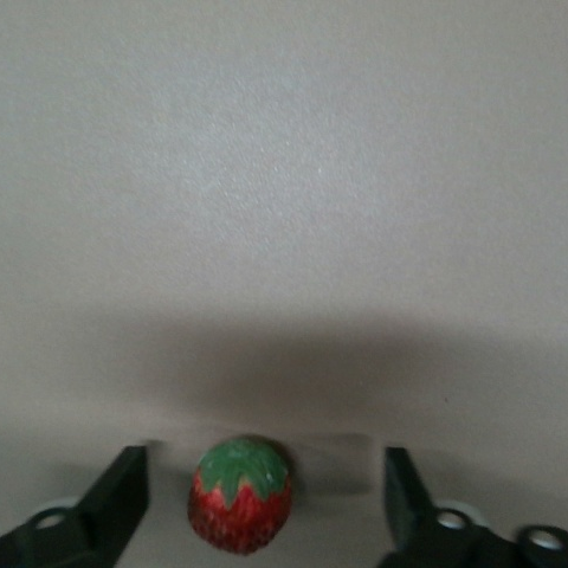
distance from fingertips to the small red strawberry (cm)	3
